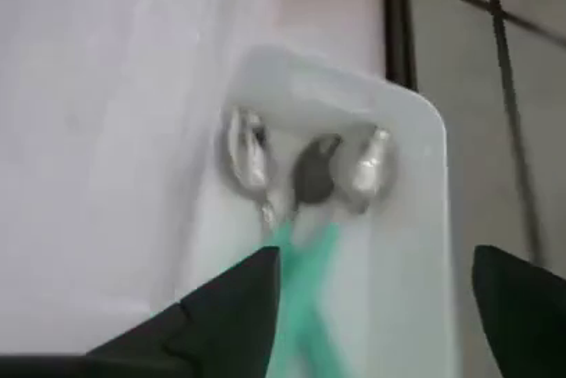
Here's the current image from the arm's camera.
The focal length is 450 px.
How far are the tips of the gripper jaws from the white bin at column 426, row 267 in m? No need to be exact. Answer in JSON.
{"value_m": 0.16}
